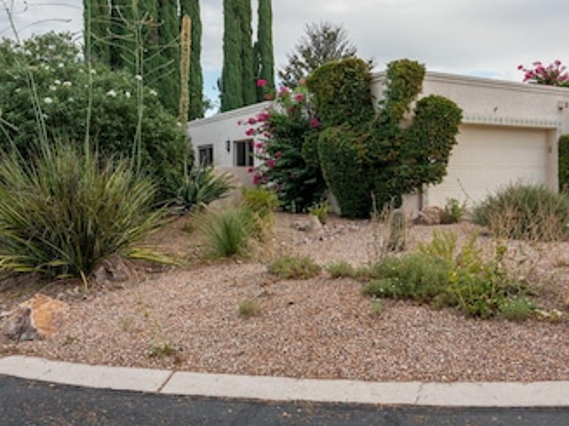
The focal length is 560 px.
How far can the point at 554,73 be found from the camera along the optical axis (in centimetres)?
1552

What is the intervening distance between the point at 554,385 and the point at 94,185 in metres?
4.86

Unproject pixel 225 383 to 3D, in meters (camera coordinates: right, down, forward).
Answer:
(-0.38, 1.11, 3.80)

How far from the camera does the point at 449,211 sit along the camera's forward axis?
10.7 m

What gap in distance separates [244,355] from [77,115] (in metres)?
5.61

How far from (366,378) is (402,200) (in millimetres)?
7713

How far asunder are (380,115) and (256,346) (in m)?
7.71

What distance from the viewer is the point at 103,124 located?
875cm

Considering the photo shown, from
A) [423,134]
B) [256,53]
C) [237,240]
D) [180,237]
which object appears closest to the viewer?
[237,240]

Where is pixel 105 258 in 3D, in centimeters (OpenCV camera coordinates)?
(-199, 49, 643)

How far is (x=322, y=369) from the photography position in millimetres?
3924

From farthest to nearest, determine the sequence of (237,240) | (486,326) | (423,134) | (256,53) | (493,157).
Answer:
1. (256,53)
2. (493,157)
3. (423,134)
4. (237,240)
5. (486,326)

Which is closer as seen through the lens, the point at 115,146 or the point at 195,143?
the point at 115,146

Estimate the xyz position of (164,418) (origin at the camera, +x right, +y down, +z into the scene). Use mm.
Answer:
(-687, 1179, 3374)

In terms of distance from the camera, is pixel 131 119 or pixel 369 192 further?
pixel 369 192

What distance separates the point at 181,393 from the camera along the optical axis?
12.1 ft

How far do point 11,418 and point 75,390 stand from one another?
445 mm

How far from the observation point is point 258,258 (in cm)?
677

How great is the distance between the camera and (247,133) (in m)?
14.1

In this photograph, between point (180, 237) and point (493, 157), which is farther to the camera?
point (493, 157)

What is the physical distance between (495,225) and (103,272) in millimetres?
4422

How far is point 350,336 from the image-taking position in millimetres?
4354

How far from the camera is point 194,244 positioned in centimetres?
782
